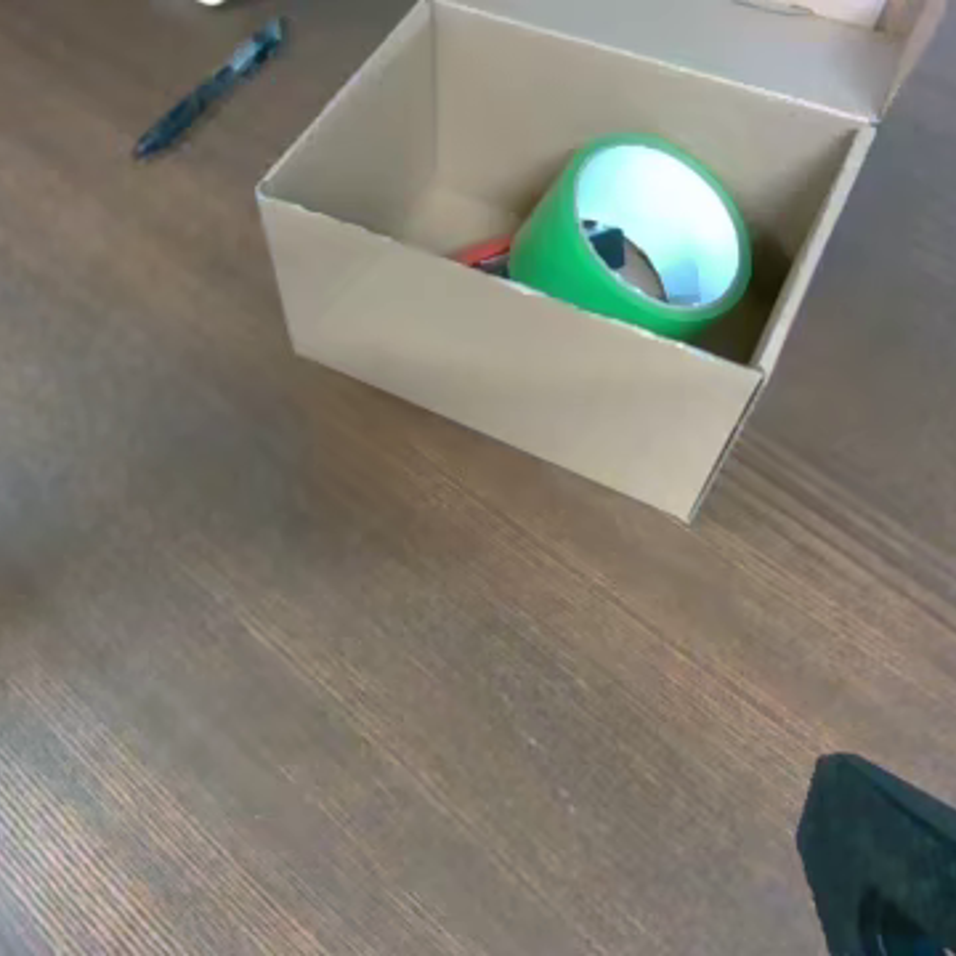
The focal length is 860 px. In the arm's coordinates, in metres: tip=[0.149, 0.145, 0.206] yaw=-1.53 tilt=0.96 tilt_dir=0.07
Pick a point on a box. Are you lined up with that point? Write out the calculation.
Box: at (500, 78)
Going straight down, the gripper lands at: (425, 917)
Gap right in the picture ~ 0.040 m
Gap up in the picture ~ 0.345 m
Picture right, in the arm's axes = (cos(yaw), sin(yaw)) = (cos(-1.53), sin(-1.53)) = (0.041, -0.999)
Picture up, in the arm's axes = (-sin(yaw), cos(yaw)) = (0.999, 0.041)
Move = gap right * picture right + gap up * picture up = 0.040 * (0.041, -0.999) + 0.345 * (0.999, 0.041) = (0.346, -0.026) m
Target = tip + move = (0.149, 0.145) + (0.346, -0.026) = (0.495, 0.119) m
Distance to move = sqrt(0.346**2 + (-0.026)**2) = 0.347 m
Lined up (within 0.02 m)? 0.347 >= 0.02, so no
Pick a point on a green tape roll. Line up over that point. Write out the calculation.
Green tape roll: at (636, 187)
Going straight down, the gripper lands at: (425, 917)
Gap right in the picture ~ 0.093 m
Gap up in the picture ~ 0.273 m
Picture right, in the arm's axes = (cos(yaw), sin(yaw)) = (cos(-1.53), sin(-1.53)) = (0.041, -0.999)
Picture up, in the arm's axes = (-sin(yaw), cos(yaw)) = (0.999, 0.041)
Move = gap right * picture right + gap up * picture up = 0.093 * (0.041, -0.999) + 0.273 * (0.999, 0.041) = (0.277, -0.082) m
Target = tip + move = (0.149, 0.145) + (0.277, -0.082) = (0.426, 0.063) m
Distance to move = sqrt(0.277**2 + (-0.082)**2) = 0.289 m
Lined up before the move (within 0.02 m)? 0.289 >= 0.02, so no
